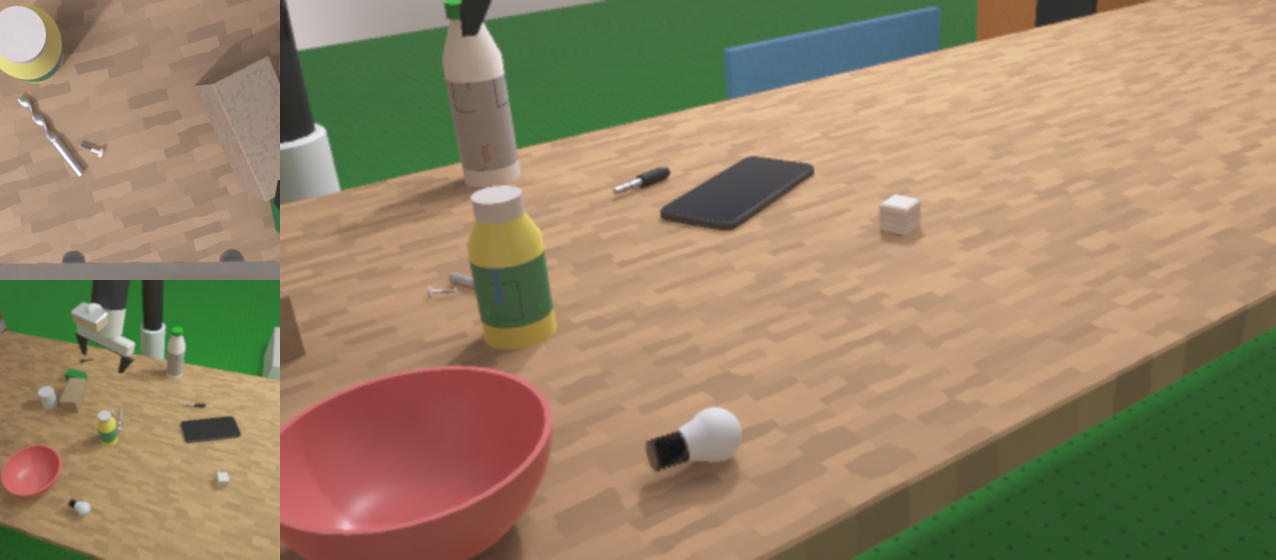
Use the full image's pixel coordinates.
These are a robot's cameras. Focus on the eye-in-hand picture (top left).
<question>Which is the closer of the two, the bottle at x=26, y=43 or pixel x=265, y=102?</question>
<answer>The bottle at x=26, y=43</answer>
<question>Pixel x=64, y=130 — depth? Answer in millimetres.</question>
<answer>302mm</answer>
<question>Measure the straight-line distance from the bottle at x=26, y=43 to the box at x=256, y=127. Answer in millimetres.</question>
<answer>177mm</answer>
